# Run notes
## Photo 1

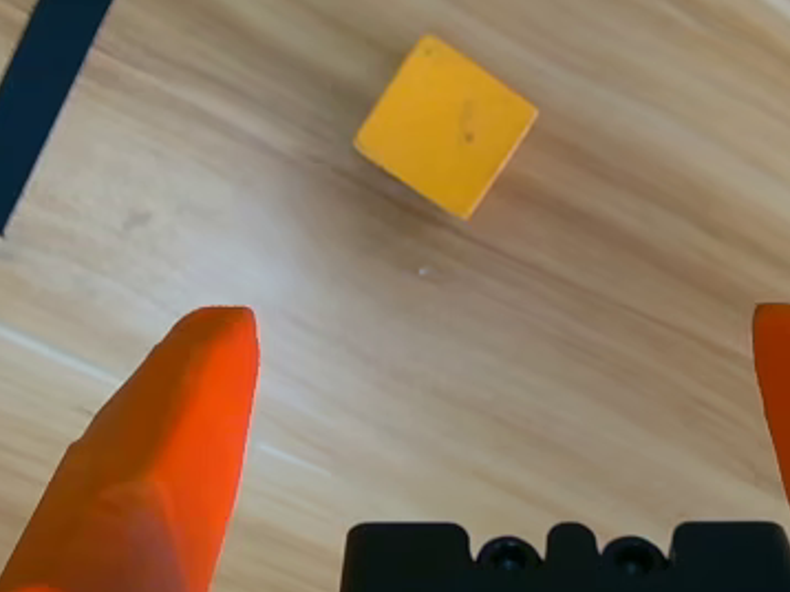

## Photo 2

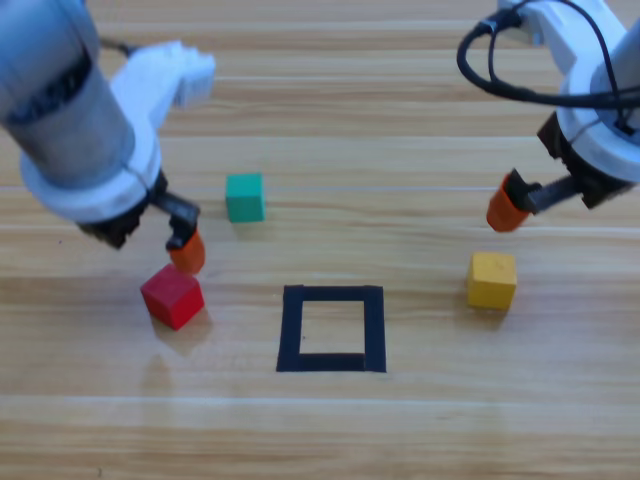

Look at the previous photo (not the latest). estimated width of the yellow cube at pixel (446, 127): 4.1 cm
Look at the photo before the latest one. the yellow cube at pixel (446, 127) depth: 25.0 cm
